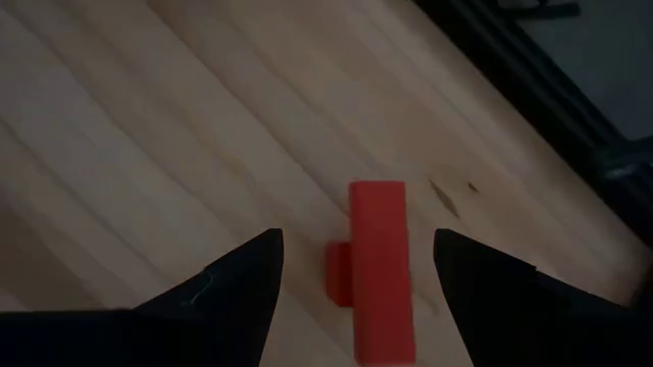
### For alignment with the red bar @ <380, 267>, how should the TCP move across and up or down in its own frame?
Shift 1.0 centimeters right and 2.4 centimeters down.

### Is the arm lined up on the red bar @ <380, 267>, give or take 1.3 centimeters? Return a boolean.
False

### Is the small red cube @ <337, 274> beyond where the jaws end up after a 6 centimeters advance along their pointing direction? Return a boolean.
False

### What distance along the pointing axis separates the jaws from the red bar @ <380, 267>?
1.9 centimeters more.

